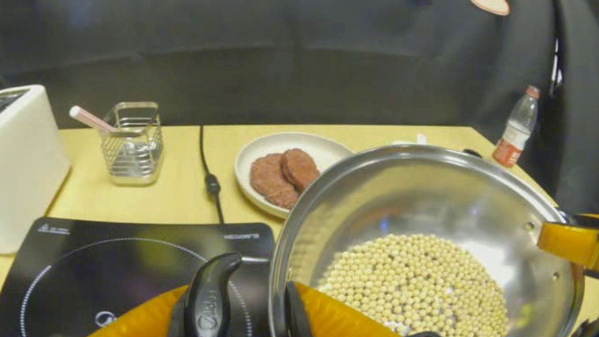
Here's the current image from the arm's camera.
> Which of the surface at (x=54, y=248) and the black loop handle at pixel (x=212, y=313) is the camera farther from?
surface at (x=54, y=248)
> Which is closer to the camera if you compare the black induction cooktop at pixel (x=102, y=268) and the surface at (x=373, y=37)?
black induction cooktop at pixel (x=102, y=268)
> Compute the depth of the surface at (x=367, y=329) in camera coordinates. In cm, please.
9.4
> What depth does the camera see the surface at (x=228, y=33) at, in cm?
47.4
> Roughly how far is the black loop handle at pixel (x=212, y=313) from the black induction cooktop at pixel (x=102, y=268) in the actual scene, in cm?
16.7
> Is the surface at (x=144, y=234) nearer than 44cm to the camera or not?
yes
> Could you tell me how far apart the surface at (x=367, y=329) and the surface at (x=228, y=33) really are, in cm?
54.9
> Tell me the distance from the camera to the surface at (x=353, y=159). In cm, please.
22.9
